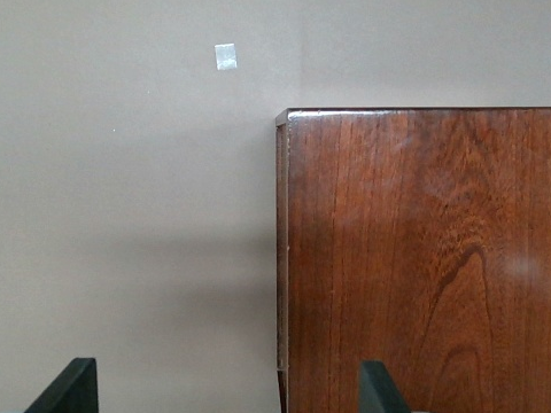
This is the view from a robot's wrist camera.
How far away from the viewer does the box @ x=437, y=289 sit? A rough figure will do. The distance between the camera and the box @ x=437, y=289 comes out to 38 centimeters.
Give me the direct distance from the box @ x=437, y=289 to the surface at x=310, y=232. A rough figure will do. The direct distance between the box @ x=437, y=289 and the surface at x=310, y=232 works out to 12 centimeters.
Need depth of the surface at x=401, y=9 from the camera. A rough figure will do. The estimated depth of the surface at x=401, y=9 from the camera is 54 centimeters.
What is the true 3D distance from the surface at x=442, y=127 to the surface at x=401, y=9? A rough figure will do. The Euclidean distance from the surface at x=442, y=127 to the surface at x=401, y=9 measures 26 centimeters.
